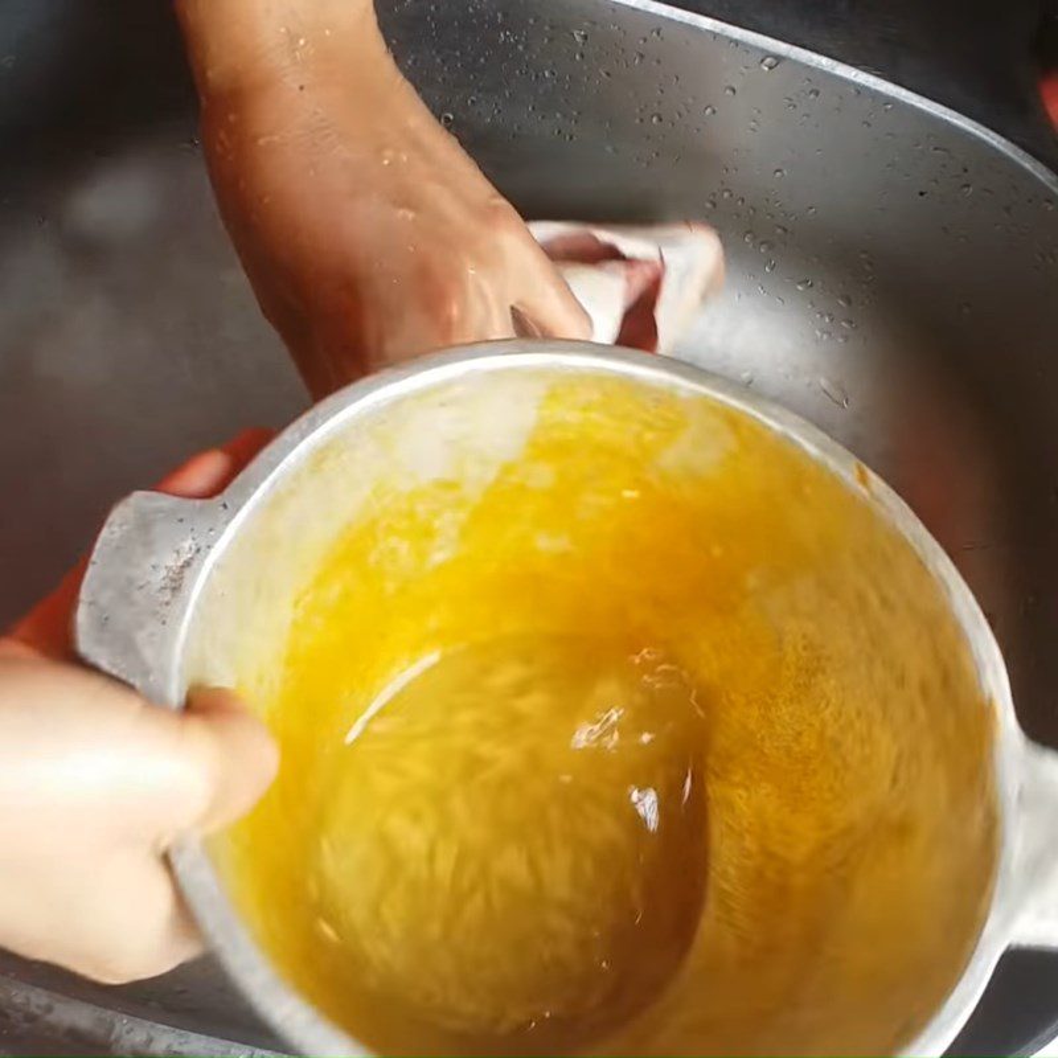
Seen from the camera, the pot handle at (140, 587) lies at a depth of 45 cm.
